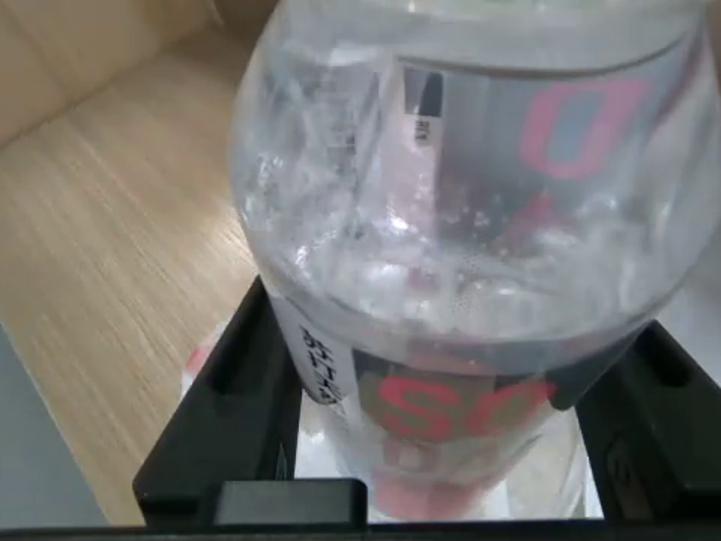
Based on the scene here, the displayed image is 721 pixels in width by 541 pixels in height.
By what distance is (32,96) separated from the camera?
484mm

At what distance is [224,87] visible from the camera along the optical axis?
0.504 metres

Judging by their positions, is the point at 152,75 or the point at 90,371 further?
the point at 152,75

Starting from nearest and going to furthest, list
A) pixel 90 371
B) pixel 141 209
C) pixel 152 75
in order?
pixel 90 371, pixel 141 209, pixel 152 75

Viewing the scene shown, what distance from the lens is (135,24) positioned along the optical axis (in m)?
0.503

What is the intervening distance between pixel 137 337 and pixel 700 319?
329 millimetres

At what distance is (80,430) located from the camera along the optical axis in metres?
0.300

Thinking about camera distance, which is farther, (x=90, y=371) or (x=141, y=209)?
(x=141, y=209)

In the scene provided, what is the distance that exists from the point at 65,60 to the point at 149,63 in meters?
0.080

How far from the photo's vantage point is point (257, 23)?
1.822 feet

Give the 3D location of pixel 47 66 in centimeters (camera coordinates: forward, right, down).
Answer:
(47.8, -30.0, -19.5)

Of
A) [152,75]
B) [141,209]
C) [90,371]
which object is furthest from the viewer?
[152,75]

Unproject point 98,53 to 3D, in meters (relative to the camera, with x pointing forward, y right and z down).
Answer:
(0.498, -0.262, -0.218)

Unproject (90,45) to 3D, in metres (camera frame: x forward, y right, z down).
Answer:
(0.489, -0.265, -0.222)

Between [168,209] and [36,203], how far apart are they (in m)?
0.129

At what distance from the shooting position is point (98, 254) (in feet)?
1.271

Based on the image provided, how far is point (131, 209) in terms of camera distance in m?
0.412

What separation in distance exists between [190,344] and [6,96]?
0.341 metres

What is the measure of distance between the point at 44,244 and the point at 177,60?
260mm

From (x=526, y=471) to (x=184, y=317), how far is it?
0.235 meters

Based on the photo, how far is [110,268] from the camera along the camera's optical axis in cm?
37.7

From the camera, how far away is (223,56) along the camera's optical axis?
543 millimetres
